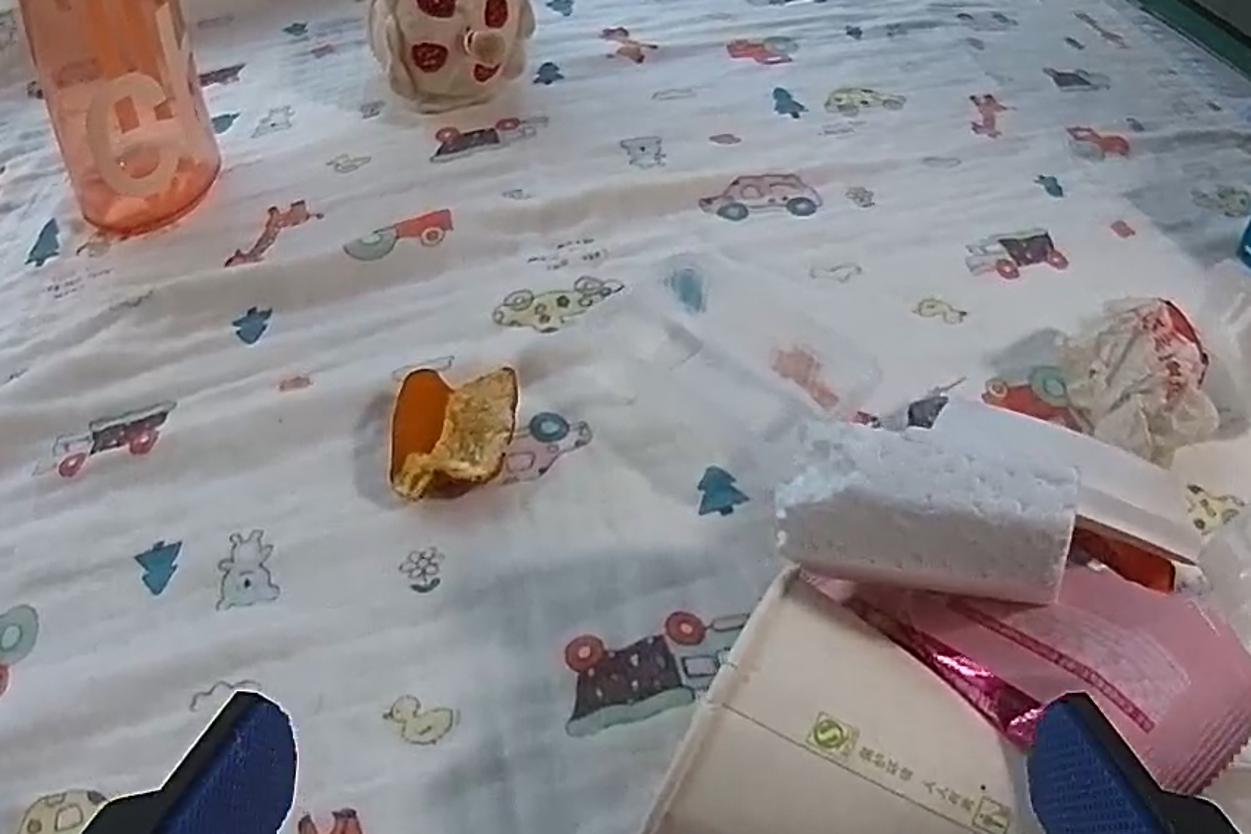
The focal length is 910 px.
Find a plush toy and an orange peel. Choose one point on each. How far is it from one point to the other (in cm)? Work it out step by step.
Plush toy: at (446, 27), depth ≈ 37.9 cm
Orange peel: at (454, 431), depth ≈ 27.2 cm
Offset in the image plane ≈ 19.2 cm
Depth offset = 37.9 - 27.2 = 10.7 cm
Straight-line distance = √(offset in the image plane² + depth offset²) = √(19.2² + 10.7²) = 22.0 cm
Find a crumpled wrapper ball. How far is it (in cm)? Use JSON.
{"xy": [1138, 372], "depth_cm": 28.1}
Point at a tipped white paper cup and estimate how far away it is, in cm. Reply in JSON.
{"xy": [836, 806], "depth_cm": 16.8}
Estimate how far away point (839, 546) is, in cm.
18.4
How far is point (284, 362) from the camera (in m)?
0.31
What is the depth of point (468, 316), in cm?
32.7
